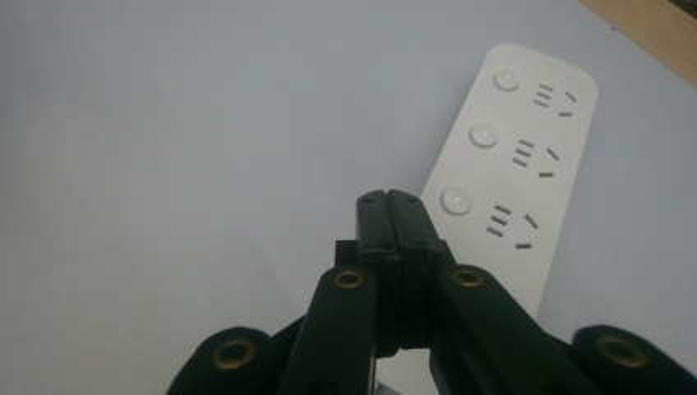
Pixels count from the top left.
I want to know how far the power strip @ (x=497, y=191) is from the round button @ (x=456, y=199). In centimetres, please. A rough figure will do. Answer in JSON.
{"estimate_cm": 2}
I'd like the distance from the camera to the round button @ (x=456, y=199). In centimetres, please. A rough figure will do. Answer in JSON.
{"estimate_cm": 17}
